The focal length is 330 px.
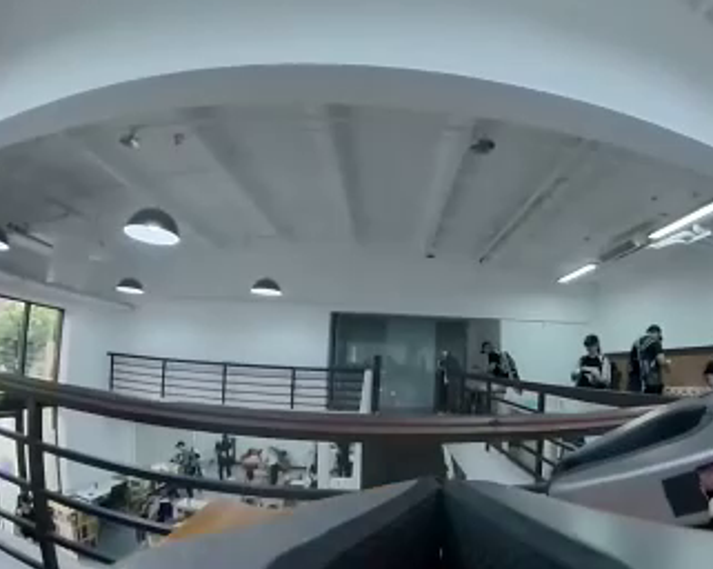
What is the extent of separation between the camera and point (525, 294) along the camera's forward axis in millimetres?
5919

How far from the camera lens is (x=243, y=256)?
649.7 centimetres

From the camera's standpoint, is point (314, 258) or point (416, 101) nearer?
point (416, 101)

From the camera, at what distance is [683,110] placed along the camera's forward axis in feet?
3.37

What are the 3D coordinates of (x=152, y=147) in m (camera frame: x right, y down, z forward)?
(-2.481, -1.631, 3.816)

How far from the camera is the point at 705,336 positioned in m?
3.33

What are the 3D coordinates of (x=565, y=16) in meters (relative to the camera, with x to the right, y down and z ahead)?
(0.893, -1.306, 1.173)

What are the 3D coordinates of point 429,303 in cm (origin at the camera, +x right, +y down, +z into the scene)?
(132.4, 33.8, 603.9)

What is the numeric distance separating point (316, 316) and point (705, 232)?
20.721ft

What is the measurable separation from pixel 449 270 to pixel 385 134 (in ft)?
10.39

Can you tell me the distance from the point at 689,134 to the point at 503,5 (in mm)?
1025

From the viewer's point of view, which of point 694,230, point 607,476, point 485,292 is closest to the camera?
point 607,476

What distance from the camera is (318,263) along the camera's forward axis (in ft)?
20.95

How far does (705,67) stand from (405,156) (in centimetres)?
324.3

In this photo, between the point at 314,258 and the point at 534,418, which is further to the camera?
the point at 314,258

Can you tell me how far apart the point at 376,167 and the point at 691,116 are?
3668mm

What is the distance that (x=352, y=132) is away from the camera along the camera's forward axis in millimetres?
3743

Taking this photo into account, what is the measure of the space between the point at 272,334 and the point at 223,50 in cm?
562.0

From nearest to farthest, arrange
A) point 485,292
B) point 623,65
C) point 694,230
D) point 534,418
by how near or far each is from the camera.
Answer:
point 534,418, point 623,65, point 694,230, point 485,292

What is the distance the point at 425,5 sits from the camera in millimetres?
1190

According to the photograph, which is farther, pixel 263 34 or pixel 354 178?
pixel 354 178

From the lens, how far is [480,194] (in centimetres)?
442.4

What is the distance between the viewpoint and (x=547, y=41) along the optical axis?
1128 mm
